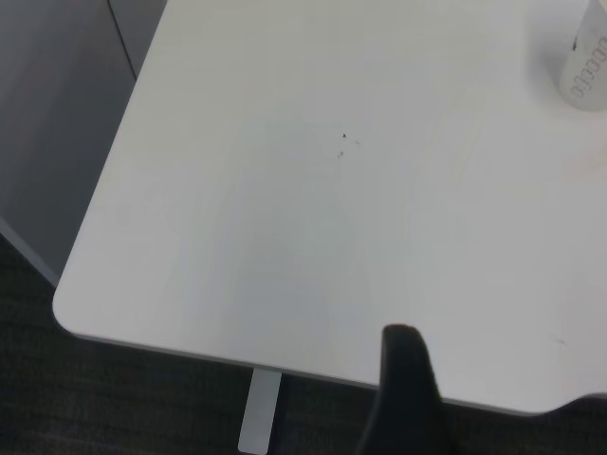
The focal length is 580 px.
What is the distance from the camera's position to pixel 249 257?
51.5 centimetres

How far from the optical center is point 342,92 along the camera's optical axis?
1.960 feet

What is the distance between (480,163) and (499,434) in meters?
0.93

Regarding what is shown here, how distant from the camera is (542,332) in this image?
48.5 centimetres

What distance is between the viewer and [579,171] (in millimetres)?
556

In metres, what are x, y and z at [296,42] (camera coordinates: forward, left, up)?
(0.628, 0.015, 0.207)

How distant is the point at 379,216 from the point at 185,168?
0.19 metres

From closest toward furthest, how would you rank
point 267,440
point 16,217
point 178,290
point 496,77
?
point 178,290
point 496,77
point 16,217
point 267,440

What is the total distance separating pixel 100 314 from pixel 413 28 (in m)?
0.43

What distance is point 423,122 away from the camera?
0.58 metres

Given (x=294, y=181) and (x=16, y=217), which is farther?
(x=16, y=217)

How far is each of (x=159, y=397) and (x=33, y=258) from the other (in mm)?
550

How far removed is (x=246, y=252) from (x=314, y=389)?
0.92 meters

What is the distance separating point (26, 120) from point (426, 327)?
66.8 cm

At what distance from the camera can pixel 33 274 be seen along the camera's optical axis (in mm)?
1500

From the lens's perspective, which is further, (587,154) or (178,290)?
(587,154)

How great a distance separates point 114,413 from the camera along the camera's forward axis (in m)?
1.35

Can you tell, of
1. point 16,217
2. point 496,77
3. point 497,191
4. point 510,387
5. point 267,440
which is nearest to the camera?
point 510,387

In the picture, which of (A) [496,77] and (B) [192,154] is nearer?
(B) [192,154]

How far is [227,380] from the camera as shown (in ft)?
4.52

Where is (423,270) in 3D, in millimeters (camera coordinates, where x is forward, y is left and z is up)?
(509, -99, -32)

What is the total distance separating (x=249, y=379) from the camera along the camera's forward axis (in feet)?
4.51

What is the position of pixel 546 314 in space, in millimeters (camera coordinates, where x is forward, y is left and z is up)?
(492, -199, -67)
